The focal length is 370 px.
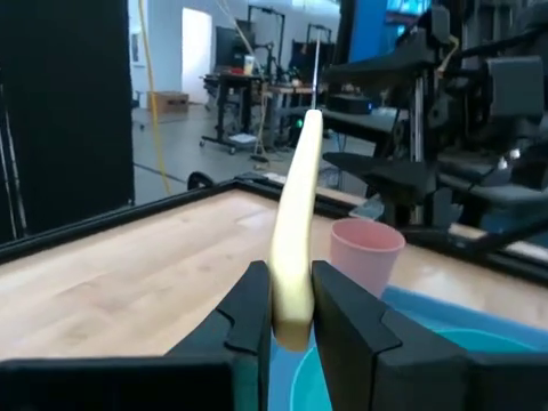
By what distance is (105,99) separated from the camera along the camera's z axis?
2.533 metres

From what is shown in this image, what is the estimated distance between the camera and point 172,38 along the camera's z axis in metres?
5.200

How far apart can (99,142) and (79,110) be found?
10.98 inches

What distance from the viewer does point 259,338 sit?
0.209ft

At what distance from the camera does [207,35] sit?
203.25 inches

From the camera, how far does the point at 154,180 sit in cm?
360.2

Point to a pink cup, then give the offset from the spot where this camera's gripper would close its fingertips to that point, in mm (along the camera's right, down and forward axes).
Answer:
(367, 251), offset (90, 27, 271)

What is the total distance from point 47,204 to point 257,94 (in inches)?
140.03

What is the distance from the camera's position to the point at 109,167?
271.6cm

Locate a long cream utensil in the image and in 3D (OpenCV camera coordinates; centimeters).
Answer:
[295,217], at (0.6, 0.4, 11.0)

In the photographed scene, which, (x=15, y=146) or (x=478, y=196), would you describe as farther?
(x=15, y=146)

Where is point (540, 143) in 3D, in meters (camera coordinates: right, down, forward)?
(0.219, -0.051, 0.316)

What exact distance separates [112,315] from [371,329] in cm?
40.0

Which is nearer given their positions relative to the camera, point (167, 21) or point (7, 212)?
point (7, 212)

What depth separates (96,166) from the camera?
2608mm

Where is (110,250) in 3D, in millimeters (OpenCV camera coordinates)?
(-243, 67, 531)

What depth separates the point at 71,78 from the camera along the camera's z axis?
2.248 metres

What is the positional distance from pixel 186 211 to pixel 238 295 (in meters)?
0.646

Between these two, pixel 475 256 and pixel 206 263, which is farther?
pixel 475 256
